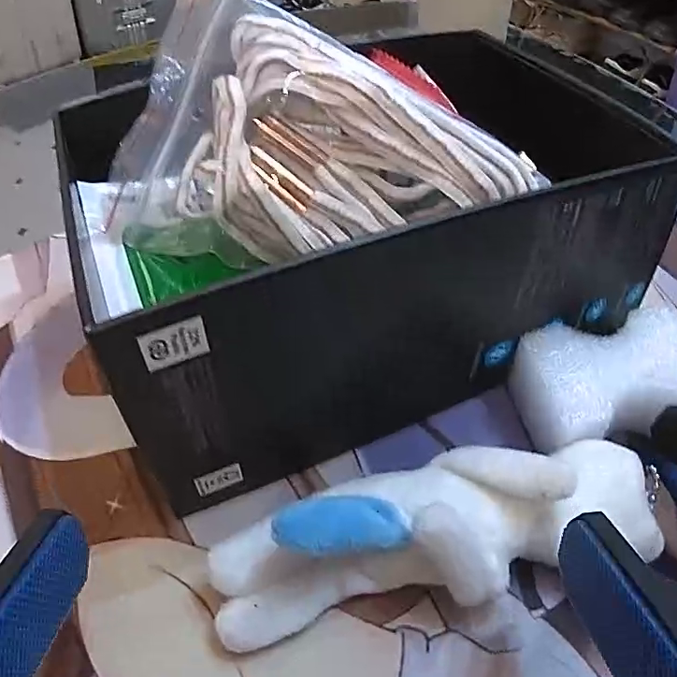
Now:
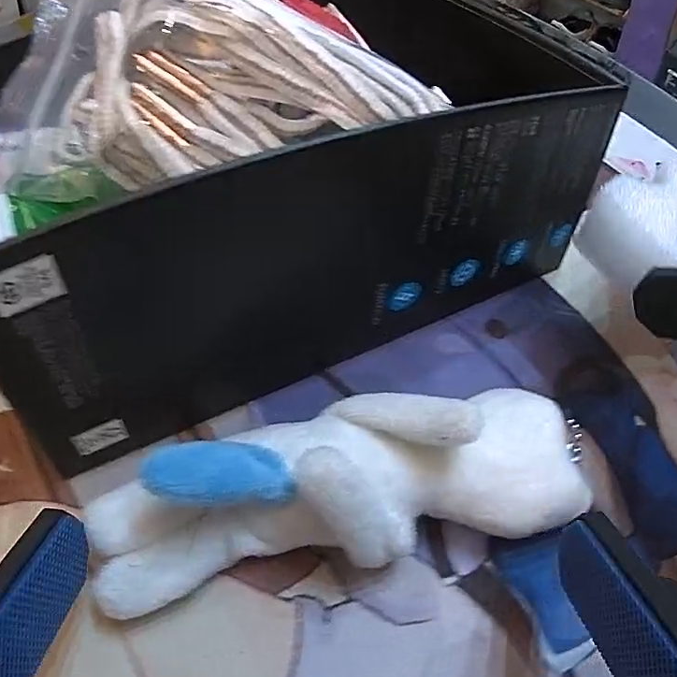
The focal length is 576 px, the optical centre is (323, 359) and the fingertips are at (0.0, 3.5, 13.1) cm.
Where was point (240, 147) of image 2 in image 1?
[355, 212]
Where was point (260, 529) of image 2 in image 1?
[371, 571]
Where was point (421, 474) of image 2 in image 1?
[517, 523]
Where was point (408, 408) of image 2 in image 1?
[509, 464]
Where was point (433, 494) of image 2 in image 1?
[528, 541]
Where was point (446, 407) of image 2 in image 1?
[544, 465]
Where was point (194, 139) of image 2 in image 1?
[312, 204]
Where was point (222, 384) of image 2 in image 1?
[331, 433]
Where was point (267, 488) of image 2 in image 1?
[384, 538]
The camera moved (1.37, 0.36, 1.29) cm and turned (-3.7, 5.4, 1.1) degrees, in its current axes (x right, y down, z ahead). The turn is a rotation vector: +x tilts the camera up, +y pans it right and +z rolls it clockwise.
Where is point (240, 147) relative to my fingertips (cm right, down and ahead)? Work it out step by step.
Match in image 1: (355, 212)
Lens distortion: too large to triangulate
Depth by eye ≈ 13.1 cm
Right of the camera ≈ -2.0 cm
Down from the camera ≈ -5.1 cm
From the fingertips = (right, down, depth) − fingertips = (-2.0, -5.1, 13.1) − (0.0, 3.5, 13.1) = (-2.0, -8.6, 0.0) cm
Between the fingers? no
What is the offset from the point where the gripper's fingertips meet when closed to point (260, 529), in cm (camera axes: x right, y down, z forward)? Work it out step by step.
Match in image 1: (371, 571)
Lens distortion: too large to triangulate
Depth by eye ≈ 12.2 cm
Right of the camera = (x − centre x) × depth / focal length = (260 − 323) × 12.2 / 576 = -1.3 cm
Down from the camera = (y − centre y) × depth / focal length = (529 − 359) × 12.2 / 576 = 3.6 cm
From the fingertips = (right, down, depth) − fingertips = (-1.3, 3.6, 12.2) − (0.0, 3.5, 13.1) = (-1.3, 0.1, -0.9) cm
Between the fingers? yes
